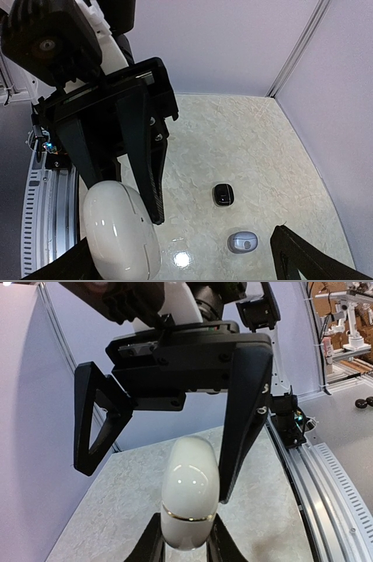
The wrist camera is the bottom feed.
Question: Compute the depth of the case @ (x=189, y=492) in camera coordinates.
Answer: Its depth is about 6.4 cm.

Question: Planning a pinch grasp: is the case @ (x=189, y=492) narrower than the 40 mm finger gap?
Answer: yep

